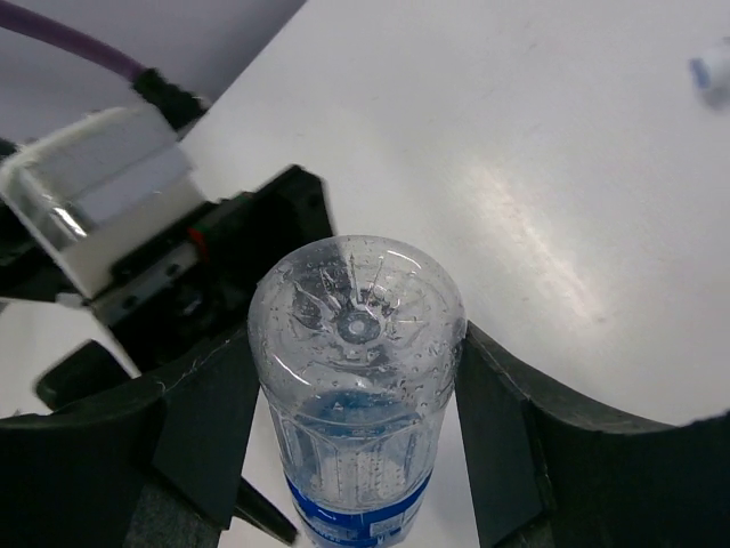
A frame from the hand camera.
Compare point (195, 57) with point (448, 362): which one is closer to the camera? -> Point (448, 362)
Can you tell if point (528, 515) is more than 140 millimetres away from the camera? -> Nope
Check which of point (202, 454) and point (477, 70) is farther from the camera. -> Point (477, 70)
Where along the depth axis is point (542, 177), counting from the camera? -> Approx. 411 millimetres
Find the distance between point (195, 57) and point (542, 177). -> Approx. 523 millimetres
